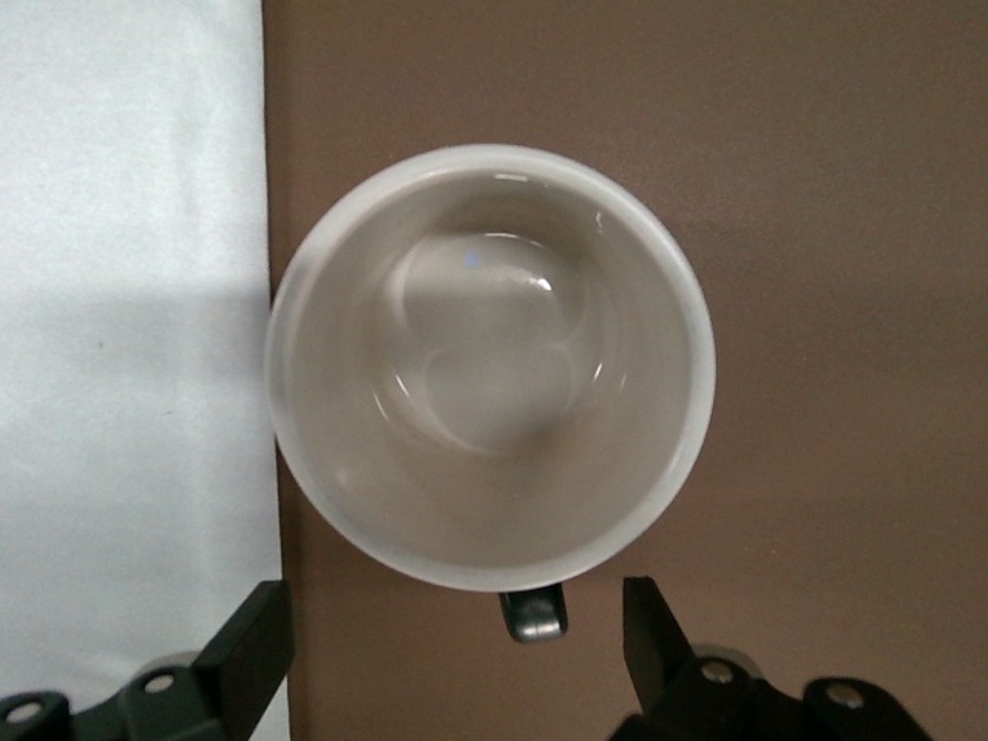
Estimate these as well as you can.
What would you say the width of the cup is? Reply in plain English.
Something like 9.3 cm.
